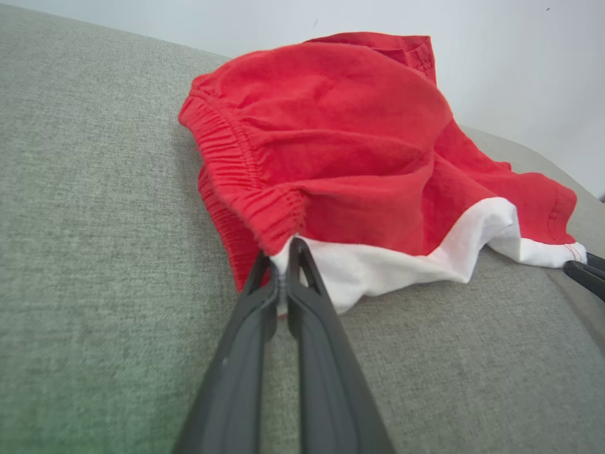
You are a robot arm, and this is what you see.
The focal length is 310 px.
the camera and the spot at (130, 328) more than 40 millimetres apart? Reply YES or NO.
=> YES
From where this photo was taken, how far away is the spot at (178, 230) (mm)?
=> about 114 millimetres
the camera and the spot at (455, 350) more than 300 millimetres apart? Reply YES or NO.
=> NO
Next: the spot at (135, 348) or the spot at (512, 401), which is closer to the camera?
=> the spot at (135, 348)
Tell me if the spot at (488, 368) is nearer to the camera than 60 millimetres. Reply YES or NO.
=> NO
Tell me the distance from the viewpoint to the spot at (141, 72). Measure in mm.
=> about 184 millimetres
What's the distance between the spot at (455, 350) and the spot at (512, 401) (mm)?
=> about 33 millimetres
